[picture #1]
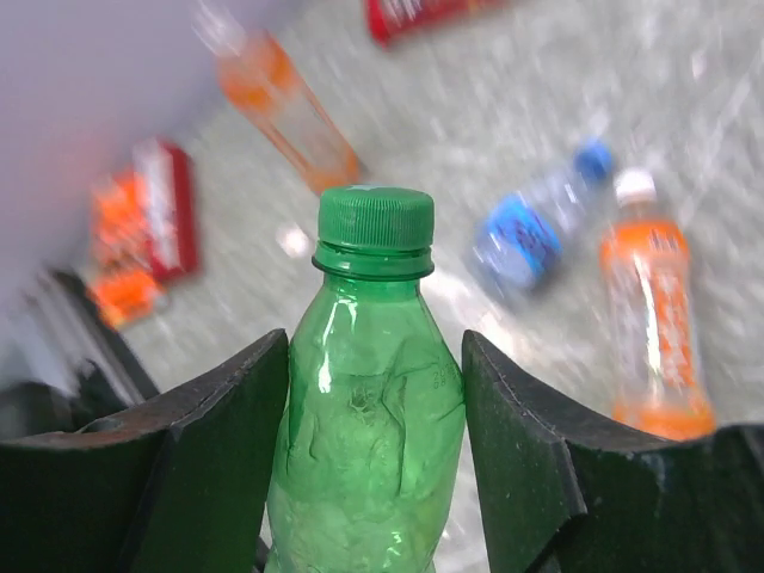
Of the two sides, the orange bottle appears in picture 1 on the left.
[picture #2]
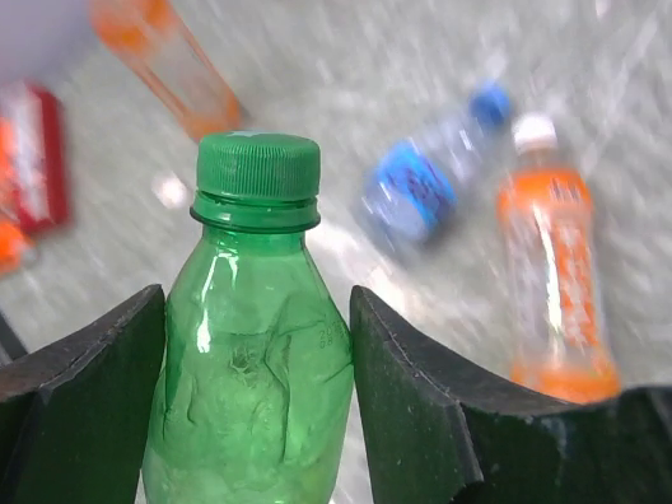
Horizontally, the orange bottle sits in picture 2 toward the left.
